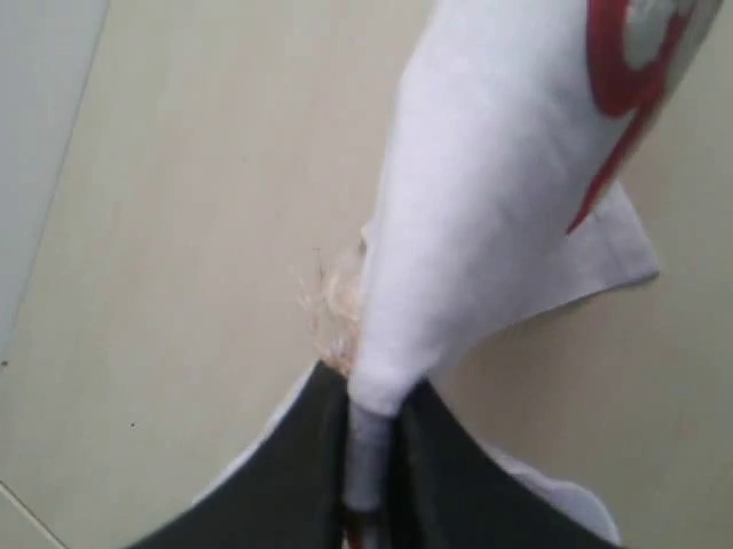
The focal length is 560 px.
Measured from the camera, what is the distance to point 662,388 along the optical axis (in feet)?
1.160

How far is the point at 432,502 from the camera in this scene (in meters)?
0.068

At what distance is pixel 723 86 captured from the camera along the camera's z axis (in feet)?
1.132

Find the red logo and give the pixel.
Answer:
[625, 68]

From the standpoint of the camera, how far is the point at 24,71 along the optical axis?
0.545 m

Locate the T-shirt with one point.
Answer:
(481,206)

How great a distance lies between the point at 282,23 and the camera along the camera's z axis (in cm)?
49.5

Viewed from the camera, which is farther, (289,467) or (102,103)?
(102,103)

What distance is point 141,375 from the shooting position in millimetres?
557

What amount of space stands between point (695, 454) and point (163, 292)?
453mm

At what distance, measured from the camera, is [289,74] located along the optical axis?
0.490 meters

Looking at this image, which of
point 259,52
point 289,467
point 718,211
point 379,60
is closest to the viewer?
point 289,467

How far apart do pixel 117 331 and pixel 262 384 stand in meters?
0.185

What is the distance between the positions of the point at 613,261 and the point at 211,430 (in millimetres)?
370

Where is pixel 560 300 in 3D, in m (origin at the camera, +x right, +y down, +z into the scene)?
(0.128, 0.033, 0.369)

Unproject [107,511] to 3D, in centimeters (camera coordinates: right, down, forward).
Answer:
(-25.7, 26.2, 56.8)

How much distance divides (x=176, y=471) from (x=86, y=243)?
25.6 cm

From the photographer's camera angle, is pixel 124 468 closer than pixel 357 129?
No

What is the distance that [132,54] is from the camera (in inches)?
22.80
